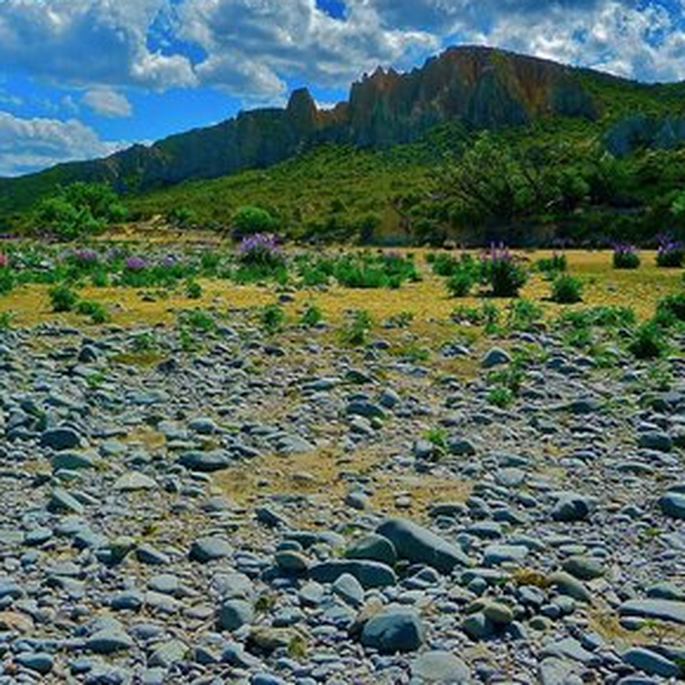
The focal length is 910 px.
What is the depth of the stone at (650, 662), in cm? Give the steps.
Opposite edges: (621, 653), (680, 673)
Actual size: about 31.4 cm
Apparent size = sqrt((680 - 621)^2 + (673 - 653)^2) = 62 px
Depth = focal length * actual size / apparent size = 910 * 31.4 / 62 = 460.9 cm
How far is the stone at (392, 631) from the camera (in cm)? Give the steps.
Opposite edges: (360, 631), (425, 631)
Actual size: about 34.4 cm
Apparent size = 425 - 360 = 65 px
Depth = focal length * actual size / apparent size = 910 * 34.4 / 65 = 481.6 cm
